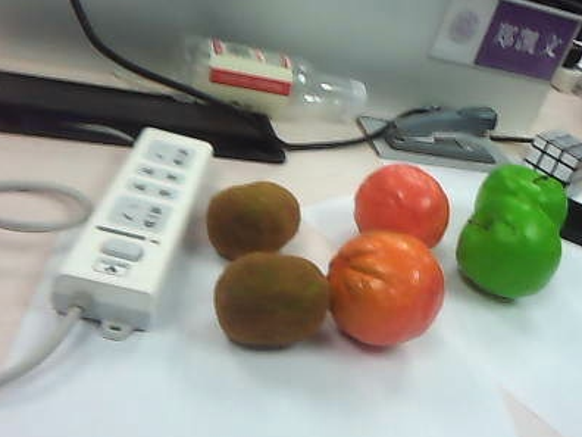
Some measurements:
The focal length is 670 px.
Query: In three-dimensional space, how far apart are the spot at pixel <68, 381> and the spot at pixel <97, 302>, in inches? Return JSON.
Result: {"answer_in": 1.8}
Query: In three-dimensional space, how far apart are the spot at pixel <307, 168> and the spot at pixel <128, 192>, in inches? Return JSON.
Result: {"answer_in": 8.4}
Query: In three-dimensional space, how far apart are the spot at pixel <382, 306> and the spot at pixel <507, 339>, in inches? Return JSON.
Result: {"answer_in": 5.6}
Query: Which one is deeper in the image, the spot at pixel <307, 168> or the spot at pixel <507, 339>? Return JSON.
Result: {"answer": "spot at pixel <307, 168>"}
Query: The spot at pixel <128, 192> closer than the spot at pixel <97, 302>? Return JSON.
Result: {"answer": false}
